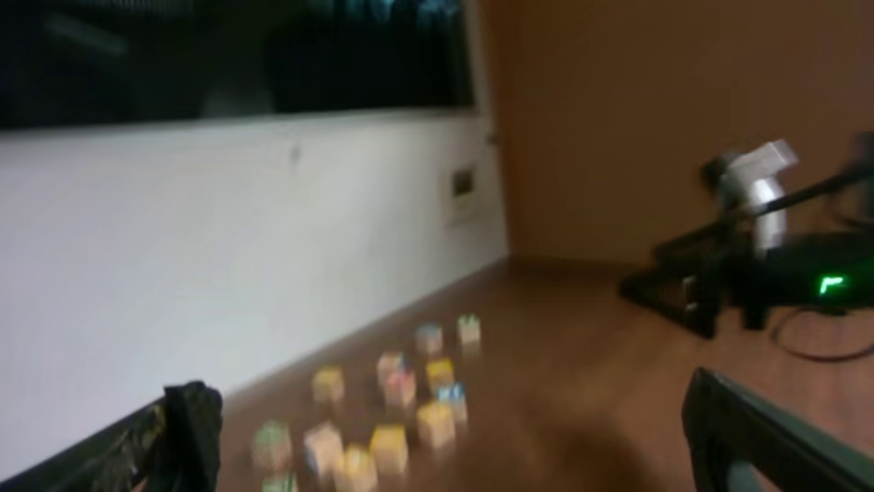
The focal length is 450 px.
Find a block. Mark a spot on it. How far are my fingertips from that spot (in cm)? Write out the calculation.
Where the fingertips would meet: at (433, 403), depth ≈ 9.5 cm
Block: at (322, 442), depth ≈ 48.0 cm
Forward = object depth - fingertip depth = 48.0 - 9.5 = 38.5 cm
Right of the fingertips ≈ -12.4 cm
Down from the fingertips ≈ 17.8 cm
Straight-line distance = √(forward² + right² + down²) = √(38.5² + (-12.4)² + 17.8²) = 44.2 cm
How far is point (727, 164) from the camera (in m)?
0.34
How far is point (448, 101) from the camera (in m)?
1.03
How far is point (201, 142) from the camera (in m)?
0.62
